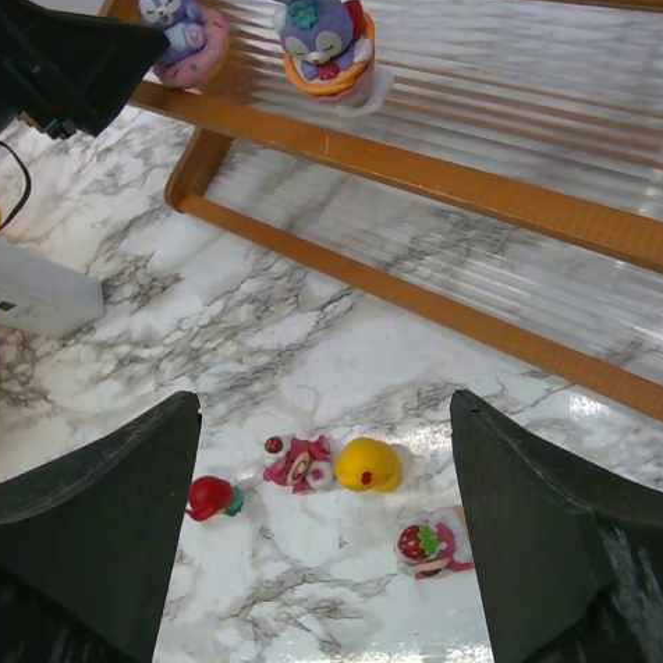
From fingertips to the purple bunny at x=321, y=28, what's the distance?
About 200 millimetres.
